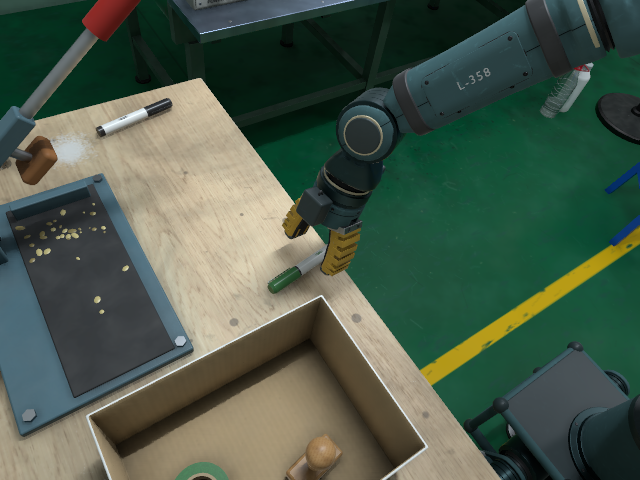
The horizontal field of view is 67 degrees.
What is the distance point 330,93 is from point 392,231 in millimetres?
632

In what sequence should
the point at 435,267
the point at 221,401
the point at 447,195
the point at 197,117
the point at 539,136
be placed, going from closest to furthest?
the point at 221,401 < the point at 197,117 < the point at 435,267 < the point at 447,195 < the point at 539,136

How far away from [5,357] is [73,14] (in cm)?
247.6

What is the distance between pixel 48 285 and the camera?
61.4 centimetres

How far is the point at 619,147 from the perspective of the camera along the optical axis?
2423 millimetres

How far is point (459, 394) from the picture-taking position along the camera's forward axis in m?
1.562

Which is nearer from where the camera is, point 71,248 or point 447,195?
point 71,248

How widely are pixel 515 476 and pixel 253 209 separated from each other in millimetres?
798

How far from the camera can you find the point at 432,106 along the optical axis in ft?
1.556

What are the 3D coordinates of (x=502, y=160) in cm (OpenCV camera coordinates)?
(85.4, -37.2, 225.0)

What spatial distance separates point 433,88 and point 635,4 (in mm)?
167

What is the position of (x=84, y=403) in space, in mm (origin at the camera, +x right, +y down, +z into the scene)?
(-266, 185, 544)

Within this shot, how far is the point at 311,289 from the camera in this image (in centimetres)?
68.0

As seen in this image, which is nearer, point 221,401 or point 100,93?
point 221,401

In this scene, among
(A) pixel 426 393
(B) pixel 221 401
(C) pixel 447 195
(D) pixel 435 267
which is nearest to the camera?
(B) pixel 221 401

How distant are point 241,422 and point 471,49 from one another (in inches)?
18.36

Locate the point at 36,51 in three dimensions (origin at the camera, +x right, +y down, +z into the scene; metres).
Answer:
(-1.336, -0.888, 2.265)

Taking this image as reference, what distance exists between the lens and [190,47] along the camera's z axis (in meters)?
1.469

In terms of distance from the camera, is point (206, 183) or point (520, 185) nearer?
point (206, 183)

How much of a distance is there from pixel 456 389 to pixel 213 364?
124.8cm

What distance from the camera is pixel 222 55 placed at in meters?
2.433

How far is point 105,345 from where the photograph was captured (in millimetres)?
579

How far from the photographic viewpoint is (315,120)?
2241 mm
